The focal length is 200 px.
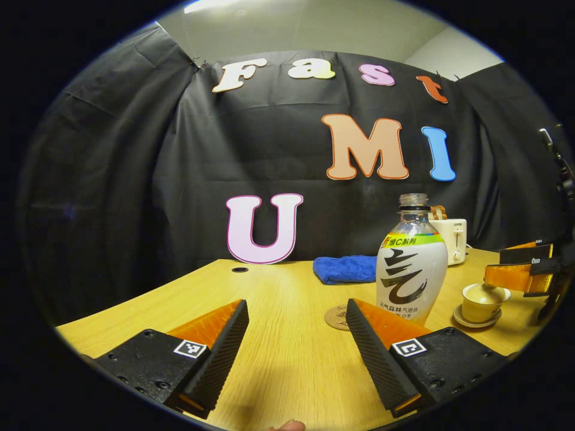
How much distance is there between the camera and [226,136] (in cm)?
68.8

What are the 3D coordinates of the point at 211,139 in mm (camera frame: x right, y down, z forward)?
(-314, -354, 690)

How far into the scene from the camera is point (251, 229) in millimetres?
671

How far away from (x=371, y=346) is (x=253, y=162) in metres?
0.706

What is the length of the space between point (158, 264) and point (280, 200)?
61.6 cm

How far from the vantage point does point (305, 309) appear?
293mm

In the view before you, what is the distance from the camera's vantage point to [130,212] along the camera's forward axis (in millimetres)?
551

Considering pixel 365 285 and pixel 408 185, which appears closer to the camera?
pixel 365 285

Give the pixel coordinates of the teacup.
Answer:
(482,302)

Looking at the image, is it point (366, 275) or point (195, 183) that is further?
point (195, 183)

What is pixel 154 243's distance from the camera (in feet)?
2.181

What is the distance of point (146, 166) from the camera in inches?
24.20

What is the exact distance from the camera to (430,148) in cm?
63.5

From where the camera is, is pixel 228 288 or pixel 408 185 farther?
pixel 408 185

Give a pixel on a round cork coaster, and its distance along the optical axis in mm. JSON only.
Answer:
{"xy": [337, 316], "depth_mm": 252}

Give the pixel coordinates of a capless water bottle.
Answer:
[411, 263]

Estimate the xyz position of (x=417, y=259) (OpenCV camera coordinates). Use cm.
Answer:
(11.9, 4.6, 14.3)

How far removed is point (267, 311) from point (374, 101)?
0.959 m

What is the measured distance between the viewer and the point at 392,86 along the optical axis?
0.653 meters

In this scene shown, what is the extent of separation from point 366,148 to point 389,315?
0.709 m
